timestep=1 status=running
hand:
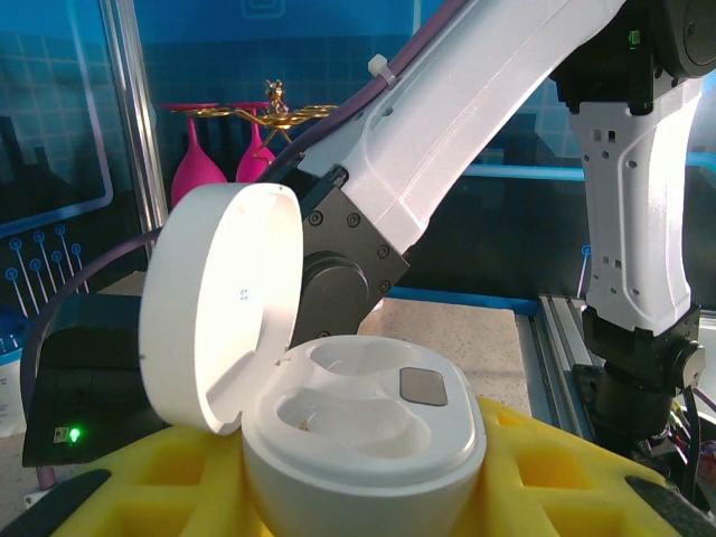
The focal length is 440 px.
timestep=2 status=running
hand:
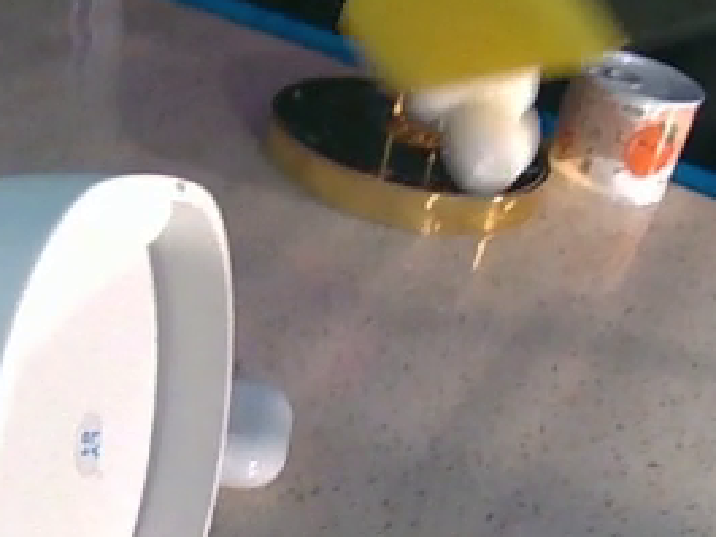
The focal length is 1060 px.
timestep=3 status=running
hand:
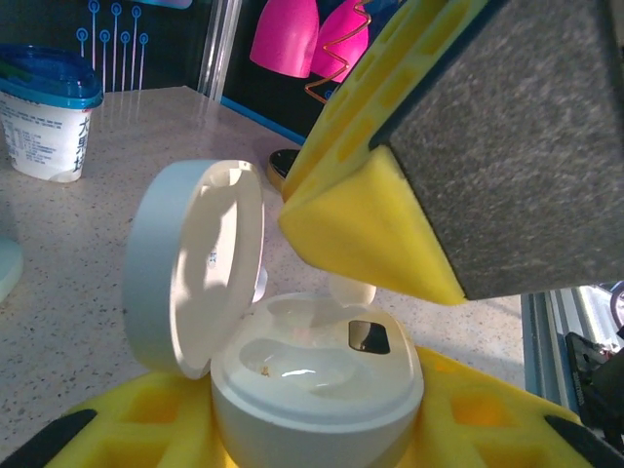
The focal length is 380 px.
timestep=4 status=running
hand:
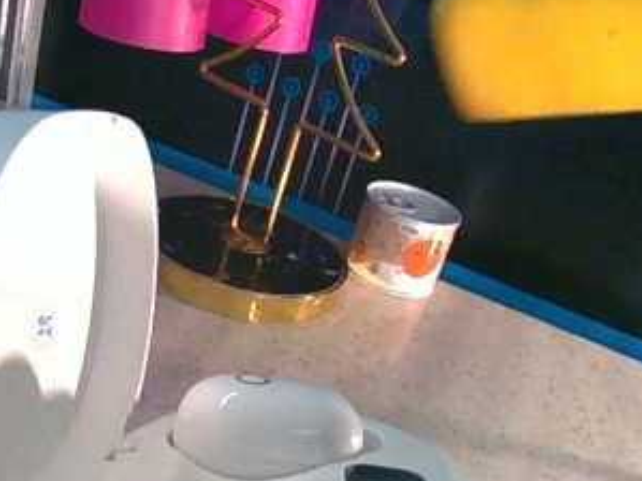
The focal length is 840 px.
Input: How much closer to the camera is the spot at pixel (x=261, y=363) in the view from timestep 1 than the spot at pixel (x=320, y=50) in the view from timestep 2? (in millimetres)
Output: 672 mm
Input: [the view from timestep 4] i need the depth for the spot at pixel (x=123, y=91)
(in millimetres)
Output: approx. 815 mm
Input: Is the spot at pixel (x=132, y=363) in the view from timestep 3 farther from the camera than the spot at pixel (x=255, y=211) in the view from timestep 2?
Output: no
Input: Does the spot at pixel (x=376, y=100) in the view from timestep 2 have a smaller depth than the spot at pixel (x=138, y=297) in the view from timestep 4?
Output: no
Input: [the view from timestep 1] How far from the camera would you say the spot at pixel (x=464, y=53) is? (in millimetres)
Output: approx. 196 mm
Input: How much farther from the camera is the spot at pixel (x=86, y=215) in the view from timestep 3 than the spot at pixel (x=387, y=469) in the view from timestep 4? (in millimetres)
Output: 277 mm
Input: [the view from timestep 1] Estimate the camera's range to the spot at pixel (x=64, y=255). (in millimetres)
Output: approx. 693 mm
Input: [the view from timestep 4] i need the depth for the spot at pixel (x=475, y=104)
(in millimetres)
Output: approx. 111 mm
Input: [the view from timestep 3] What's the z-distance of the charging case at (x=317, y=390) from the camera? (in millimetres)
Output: approx. 65 mm
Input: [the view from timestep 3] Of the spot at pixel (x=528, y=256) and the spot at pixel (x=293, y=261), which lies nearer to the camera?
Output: the spot at pixel (x=528, y=256)
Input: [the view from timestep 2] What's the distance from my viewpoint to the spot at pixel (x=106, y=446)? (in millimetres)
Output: approx. 88 mm
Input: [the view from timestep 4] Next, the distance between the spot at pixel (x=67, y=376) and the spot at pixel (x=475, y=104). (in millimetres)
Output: approx. 62 mm
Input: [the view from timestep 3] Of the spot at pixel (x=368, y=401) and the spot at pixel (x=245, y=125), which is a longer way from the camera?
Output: the spot at pixel (x=245, y=125)
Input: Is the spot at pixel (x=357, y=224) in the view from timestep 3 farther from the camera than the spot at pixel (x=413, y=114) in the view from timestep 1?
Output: no
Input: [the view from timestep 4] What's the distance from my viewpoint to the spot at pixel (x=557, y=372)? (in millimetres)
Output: approx. 599 mm
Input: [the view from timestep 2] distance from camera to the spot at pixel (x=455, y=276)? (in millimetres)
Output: approx. 491 mm
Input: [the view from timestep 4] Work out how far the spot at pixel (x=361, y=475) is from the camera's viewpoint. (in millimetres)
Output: approx. 84 mm
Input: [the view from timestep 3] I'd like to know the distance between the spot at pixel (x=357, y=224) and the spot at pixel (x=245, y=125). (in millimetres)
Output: approx. 673 mm
